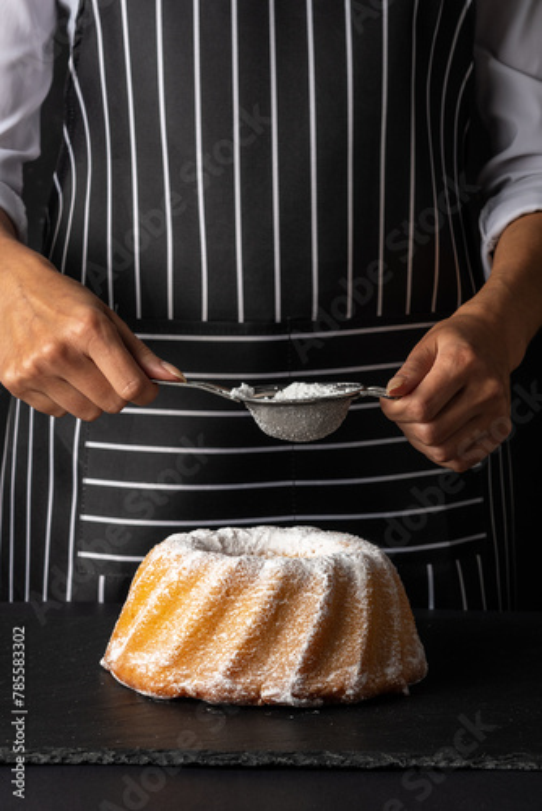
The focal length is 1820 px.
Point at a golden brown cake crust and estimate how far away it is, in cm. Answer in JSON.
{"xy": [265, 618], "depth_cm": 122.3}
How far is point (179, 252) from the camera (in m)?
1.483
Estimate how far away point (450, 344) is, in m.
1.316
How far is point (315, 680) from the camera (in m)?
1.205
